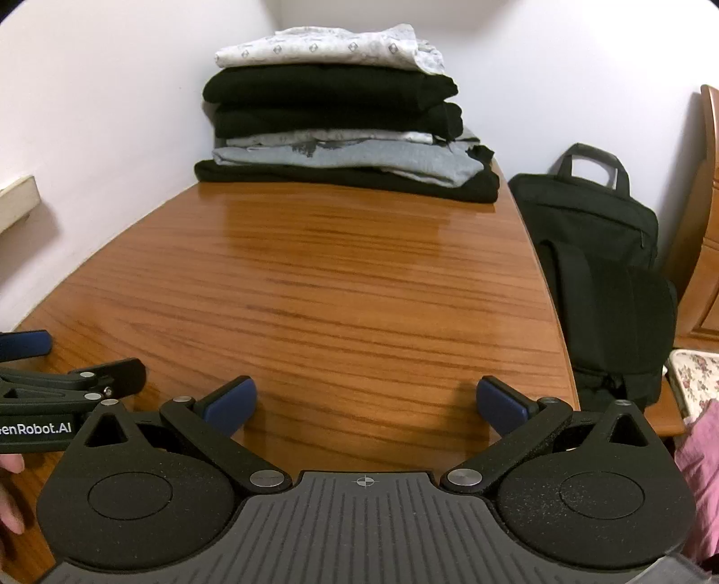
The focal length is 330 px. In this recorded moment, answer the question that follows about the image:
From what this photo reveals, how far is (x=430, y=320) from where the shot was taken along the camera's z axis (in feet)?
0.638

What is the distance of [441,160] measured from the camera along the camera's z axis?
34.0cm

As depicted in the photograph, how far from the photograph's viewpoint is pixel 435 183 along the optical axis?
0.337 meters

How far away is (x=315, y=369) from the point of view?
16.7 centimetres

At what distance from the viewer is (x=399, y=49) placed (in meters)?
0.275

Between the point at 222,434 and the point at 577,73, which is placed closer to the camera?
the point at 222,434

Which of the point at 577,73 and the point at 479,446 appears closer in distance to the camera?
the point at 479,446

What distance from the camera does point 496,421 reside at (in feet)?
0.349

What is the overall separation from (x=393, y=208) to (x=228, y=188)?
21.8cm

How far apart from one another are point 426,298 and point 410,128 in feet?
0.830

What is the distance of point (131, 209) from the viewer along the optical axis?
0.309 metres

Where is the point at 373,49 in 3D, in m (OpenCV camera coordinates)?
(0.010, -0.265, 0.282)

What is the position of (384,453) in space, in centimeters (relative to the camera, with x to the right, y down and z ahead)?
(0.9, 6.3, 13.1)

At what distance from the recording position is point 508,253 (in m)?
0.254

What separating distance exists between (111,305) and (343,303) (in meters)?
0.181

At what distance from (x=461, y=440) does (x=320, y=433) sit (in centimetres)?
6.1

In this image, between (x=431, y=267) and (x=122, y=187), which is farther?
(x=122, y=187)
